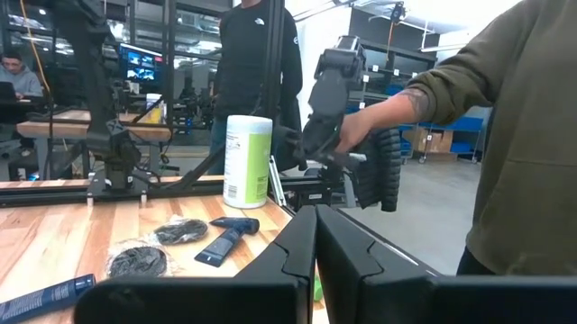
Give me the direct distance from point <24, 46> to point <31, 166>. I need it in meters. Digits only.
1.959
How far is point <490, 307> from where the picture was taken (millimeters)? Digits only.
36
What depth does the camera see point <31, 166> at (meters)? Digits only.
2.103
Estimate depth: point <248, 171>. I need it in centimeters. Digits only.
66.9
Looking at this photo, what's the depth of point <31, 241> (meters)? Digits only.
0.479
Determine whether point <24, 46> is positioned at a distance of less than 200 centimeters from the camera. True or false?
false
